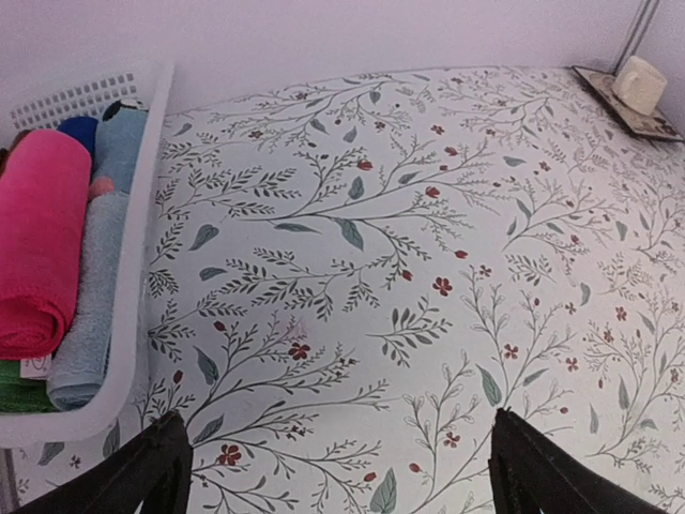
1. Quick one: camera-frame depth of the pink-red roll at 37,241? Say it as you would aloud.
Sixteen centimetres.
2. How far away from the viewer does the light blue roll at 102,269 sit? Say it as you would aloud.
Twenty centimetres.
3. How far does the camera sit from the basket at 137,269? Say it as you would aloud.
Seventeen centimetres.
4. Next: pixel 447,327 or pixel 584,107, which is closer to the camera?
Pixel 447,327.
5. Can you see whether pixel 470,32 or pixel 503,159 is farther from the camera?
Pixel 470,32.
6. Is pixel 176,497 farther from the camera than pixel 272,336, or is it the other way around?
Pixel 272,336.
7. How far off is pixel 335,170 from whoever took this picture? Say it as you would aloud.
Thirty-six centimetres.
